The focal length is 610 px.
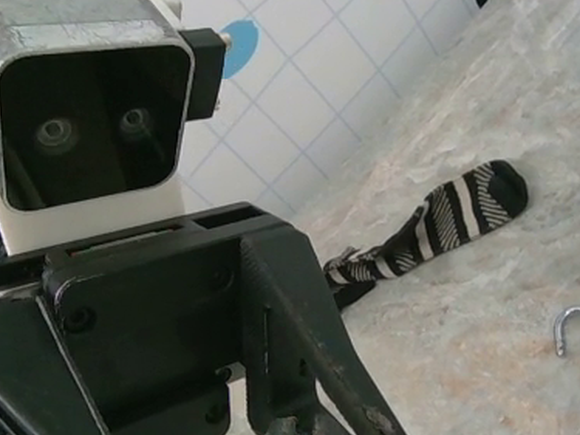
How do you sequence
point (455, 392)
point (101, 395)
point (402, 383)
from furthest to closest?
point (402, 383)
point (455, 392)
point (101, 395)

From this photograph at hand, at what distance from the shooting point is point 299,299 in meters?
0.155

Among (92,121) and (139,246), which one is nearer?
(92,121)

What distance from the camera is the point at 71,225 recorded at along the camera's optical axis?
0.530 feet

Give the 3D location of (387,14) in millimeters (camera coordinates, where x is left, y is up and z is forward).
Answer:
(-132, 274, 821)

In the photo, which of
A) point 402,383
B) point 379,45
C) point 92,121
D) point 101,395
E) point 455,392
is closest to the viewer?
point 92,121

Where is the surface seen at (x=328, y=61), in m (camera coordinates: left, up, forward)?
(-0.051, 0.206, 0.805)

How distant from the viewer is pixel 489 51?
731 mm

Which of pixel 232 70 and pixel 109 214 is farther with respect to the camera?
pixel 232 70

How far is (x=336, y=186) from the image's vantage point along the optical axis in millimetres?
764

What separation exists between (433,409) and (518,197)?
204mm

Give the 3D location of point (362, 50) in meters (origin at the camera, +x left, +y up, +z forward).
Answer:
(-0.098, 0.225, 0.821)

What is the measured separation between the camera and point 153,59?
13.5 cm

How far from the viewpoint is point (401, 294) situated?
22.33 inches

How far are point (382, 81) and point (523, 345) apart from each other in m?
0.492

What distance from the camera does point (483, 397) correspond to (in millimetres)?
444

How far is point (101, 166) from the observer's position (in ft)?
0.494

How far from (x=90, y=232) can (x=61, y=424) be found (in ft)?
0.206

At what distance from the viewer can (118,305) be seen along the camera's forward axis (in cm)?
15.3

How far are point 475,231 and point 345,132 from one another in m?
0.334

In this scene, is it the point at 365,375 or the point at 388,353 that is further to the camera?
the point at 388,353

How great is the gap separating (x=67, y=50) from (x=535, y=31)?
68.5 centimetres
